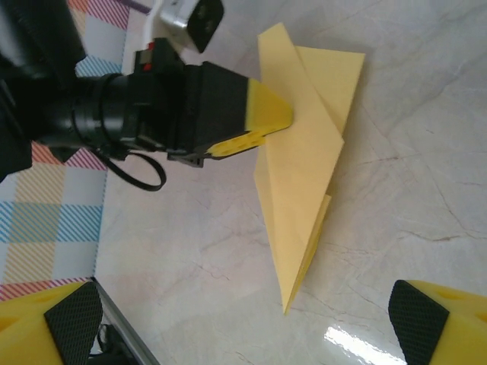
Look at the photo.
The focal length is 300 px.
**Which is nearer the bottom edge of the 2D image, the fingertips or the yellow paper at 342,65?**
The fingertips

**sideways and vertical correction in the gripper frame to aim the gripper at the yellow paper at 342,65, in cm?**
Right: 6.9 centimetres; up: 5.5 centimetres

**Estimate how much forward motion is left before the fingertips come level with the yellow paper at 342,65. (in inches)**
6.0 inches

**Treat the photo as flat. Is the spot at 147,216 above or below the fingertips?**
Above

